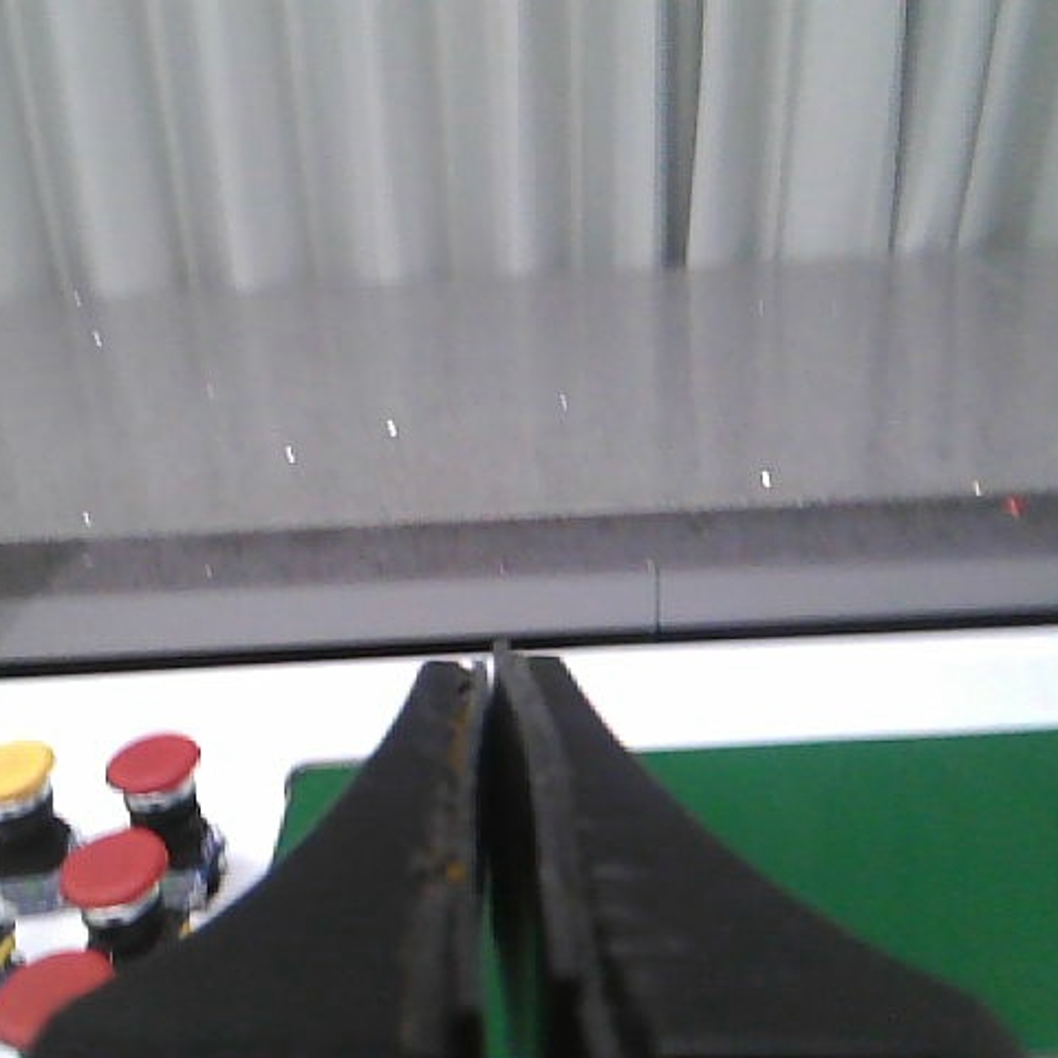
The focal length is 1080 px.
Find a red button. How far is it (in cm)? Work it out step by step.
Location: (153, 765)
Opposite edges: (111, 763), (197, 763)
Size in the image = 197 - 111 = 86 px
Actual size ~ 3.6 cm
Depth = focal length * actual size / size in the image = 1080 * 3.6 / 86 = 45.2 cm
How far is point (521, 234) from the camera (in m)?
1.122
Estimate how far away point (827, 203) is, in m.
1.110
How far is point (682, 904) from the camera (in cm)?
7.0
